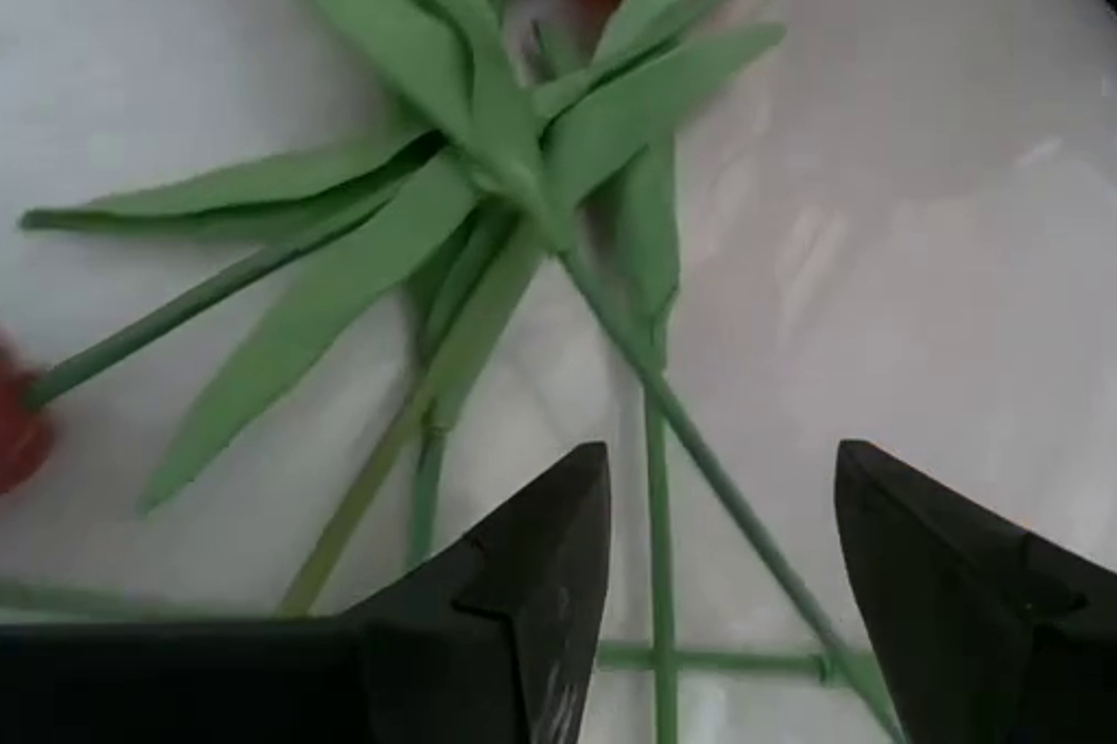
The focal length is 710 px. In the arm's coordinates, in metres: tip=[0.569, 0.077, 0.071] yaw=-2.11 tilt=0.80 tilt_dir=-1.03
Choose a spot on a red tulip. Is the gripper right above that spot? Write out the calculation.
Red tulip: pixel (1, 435)
Spot straight below the gripper: (582, 514)
Gap right in the picture ≈ -0.104 m
Gap up in the picture ≈ 0.006 m
Picture right, in the arm's axes = (cos(yaw), sin(yaw)) = (cos(-2.11), sin(-2.11)) = (-0.513, -0.858)
Picture up, in the arm's axes = (-sin(yaw), cos(yaw)) = (0.858, -0.513)
Move = gap right × picture right + gap up × picture up = -0.104 × (-0.513, -0.858) + 0.006 × (0.858, -0.513) = (0.058, 0.086) m
Target = tip + move = (0.569, 0.077) + (0.058, 0.086) = (0.627, 0.163) m
Distance to move = √(0.058² + 0.086²) = 0.104 m
Lined up (within 0.02 m)? 0.104 ≥ 0.02, so no
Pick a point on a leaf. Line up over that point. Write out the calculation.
Leaf: pixel (358, 267)
Spot straight below the gripper: (582, 514)
Gap right in the picture ≈ -0.056 m
Gap up in the picture ≈ 0.043 m
Picture right, in the arm's axes = (cos(yaw), sin(yaw)) = (cos(-2.11), sin(-2.11)) = (-0.513, -0.858)
Picture up, in the arm's axes = (-sin(yaw), cos(yaw)) = (0.858, -0.513)
Move = gap right × picture right + gap up × picture up = -0.056 × (-0.513, -0.858) + 0.043 × (0.858, -0.513) = (0.066, 0.026) m
Target = tip + move = (0.569, 0.077) + (0.066, 0.026) = (0.635, 0.103) m
Distance to move = √(0.066² + 0.026²) = 0.071 m
Already lined up (within 0.02 m)? 0.071 ≥ 0.02, so no
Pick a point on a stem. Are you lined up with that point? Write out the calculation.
Stem: pixel (635, 352)
Spot straight below the gripper: (582, 514)
Gap right in the picture ≈ 0.010 m
Gap up in the picture ≈ 0.040 m
Picture right, in the arm's axes = (cos(yaw), sin(yaw)) = (cos(-2.11), sin(-2.11)) = (-0.513, -0.858)
Picture up, in the arm's axes = (-sin(yaw), cos(yaw)) = (0.858, -0.513)
Move = gap right × picture right + gap up × picture up = 0.010 × (-0.513, -0.858) + 0.040 × (0.858, -0.513) = (0.029, -0.029) m
Target = tip + move = (0.569, 0.077) + (0.029, -0.029) = (0.598, 0.048) m
Distance to move = √(0.029² + (-0.029)²) = 0.041 m
Lined up (within 0.02 m)? 0.041 ≥ 0.02, so no
